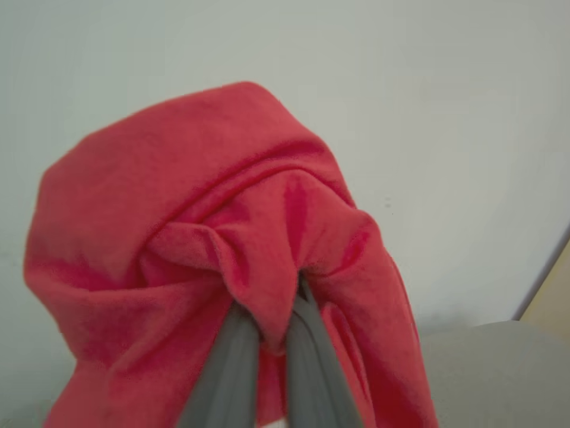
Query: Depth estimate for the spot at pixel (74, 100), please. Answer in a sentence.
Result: Seen from the camera, the spot at pixel (74, 100) lies at a depth of 26.3 centimetres.
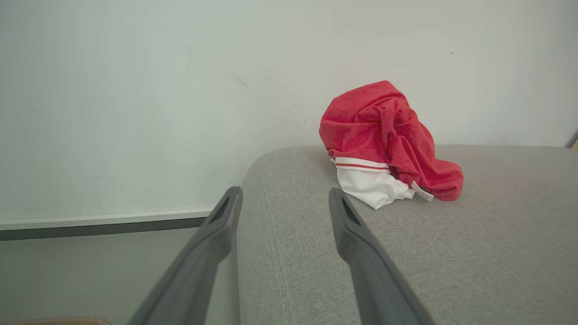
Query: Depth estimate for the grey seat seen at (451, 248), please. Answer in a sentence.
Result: Seen from the camera, the grey seat seen at (451, 248) lies at a depth of 23.0 centimetres.
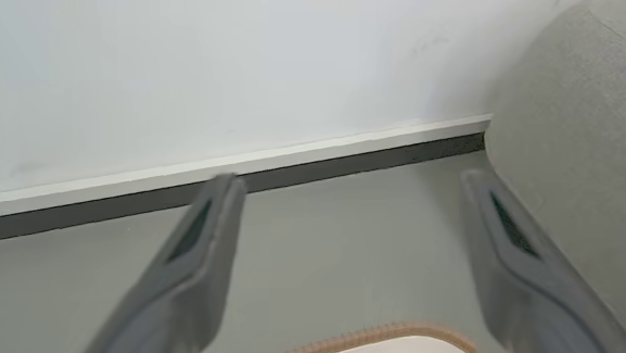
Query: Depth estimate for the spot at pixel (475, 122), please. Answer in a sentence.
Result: Seen from the camera, the spot at pixel (475, 122) lies at a depth of 80.9 centimetres.
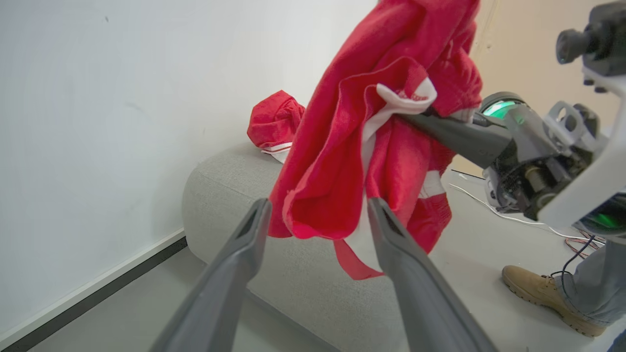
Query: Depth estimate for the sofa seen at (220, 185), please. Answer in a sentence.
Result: Seen from the camera, the sofa seen at (220, 185) lies at a depth of 50.2 centimetres.
